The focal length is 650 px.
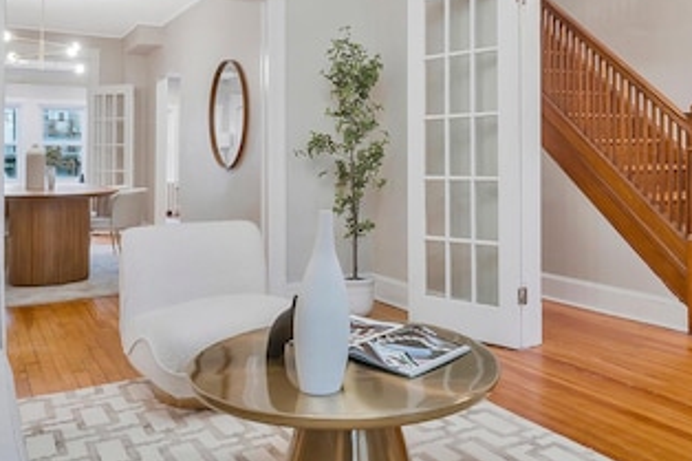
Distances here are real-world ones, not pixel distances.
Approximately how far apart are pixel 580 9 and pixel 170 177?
5887mm

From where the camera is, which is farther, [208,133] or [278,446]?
[208,133]

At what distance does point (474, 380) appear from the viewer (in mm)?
1804

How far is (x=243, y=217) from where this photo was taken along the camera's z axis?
5856mm

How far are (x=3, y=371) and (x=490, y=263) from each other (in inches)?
94.9

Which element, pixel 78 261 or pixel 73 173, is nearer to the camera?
pixel 78 261

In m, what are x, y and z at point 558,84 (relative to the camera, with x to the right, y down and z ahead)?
(1.58, -1.08, 4.66)

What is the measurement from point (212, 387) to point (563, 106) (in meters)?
3.66

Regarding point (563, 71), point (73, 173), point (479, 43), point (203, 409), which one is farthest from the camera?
point (73, 173)

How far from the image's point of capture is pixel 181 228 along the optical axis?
312 cm

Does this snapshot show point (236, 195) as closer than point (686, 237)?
No

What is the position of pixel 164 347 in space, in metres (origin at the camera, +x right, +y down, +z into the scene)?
(-0.67, 0.42, 2.58)

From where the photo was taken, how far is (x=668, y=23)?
485 centimetres

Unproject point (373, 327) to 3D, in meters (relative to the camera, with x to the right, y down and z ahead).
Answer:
(0.10, 0.33, 2.32)

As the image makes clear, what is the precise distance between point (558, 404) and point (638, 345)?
107 centimetres

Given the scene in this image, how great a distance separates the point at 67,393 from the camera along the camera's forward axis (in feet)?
10.1

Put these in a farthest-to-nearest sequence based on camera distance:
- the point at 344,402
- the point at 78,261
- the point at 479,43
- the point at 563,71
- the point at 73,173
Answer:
the point at 73,173
the point at 78,261
the point at 563,71
the point at 479,43
the point at 344,402

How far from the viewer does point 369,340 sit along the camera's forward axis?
6.99 ft

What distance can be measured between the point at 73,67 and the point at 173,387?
6.59 m

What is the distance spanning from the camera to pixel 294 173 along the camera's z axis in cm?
444

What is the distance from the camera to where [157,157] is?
8.30m

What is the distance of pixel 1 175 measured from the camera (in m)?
3.57

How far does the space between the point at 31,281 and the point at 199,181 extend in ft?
6.38
